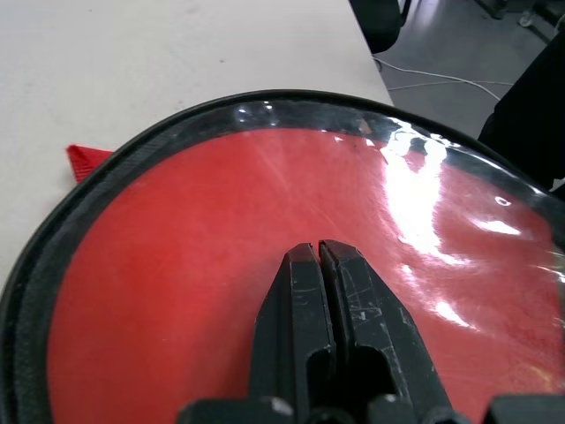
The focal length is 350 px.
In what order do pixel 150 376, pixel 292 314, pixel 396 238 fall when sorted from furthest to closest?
pixel 396 238
pixel 150 376
pixel 292 314

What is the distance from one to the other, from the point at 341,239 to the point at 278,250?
0.90 inches

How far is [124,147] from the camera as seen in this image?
0.417 ft

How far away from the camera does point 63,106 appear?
171 millimetres

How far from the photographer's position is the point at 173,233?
4.53 inches

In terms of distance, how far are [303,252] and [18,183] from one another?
4.90 inches

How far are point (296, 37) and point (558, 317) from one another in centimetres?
20.0

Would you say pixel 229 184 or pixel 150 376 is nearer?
pixel 150 376

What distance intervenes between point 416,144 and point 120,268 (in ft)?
0.42

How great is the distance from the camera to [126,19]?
220mm

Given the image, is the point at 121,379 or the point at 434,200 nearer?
the point at 121,379

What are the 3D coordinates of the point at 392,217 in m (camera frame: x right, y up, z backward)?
(0.042, -0.001, -0.131)

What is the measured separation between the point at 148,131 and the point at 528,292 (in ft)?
0.49

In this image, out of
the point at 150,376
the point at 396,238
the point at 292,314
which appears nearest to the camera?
the point at 292,314

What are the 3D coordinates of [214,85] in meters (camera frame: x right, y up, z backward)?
(-0.037, 0.071, -0.191)

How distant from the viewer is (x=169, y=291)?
10.4cm

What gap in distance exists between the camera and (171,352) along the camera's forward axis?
9.5 centimetres

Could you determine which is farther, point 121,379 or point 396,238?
point 396,238

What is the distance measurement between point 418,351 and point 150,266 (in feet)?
0.26

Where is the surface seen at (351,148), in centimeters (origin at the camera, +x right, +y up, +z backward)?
(3.0, 2.8, -14.9)

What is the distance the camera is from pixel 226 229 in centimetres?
12.0

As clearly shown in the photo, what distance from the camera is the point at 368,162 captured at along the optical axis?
0.14m

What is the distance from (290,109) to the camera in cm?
15.5
